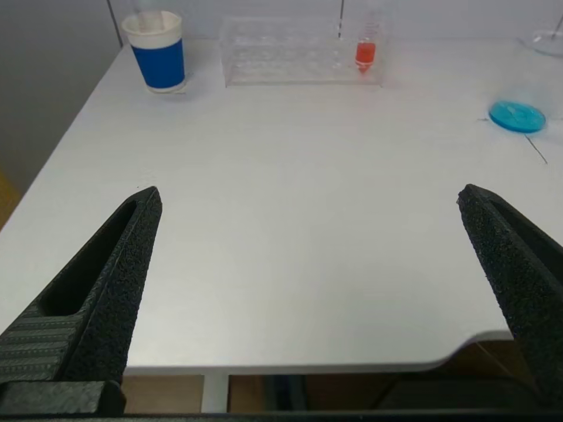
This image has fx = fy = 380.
**How far is the surface at (21, 341) from me, looking through this camera?**
6.8 cm

**How far away does the surface at (170, 211) sit from the point where this was shot?**
38.8 cm

**camera to the surface at (4, 167) distance pls**
102.5 cm

**Can you see whether the surface at (224, 156) or the surface at (321, 300) is farther from the camera?**
the surface at (224, 156)

**I'd like to know which is nearer the camera: the surface at (22, 30) or the surface at (50, 92).**
the surface at (22, 30)

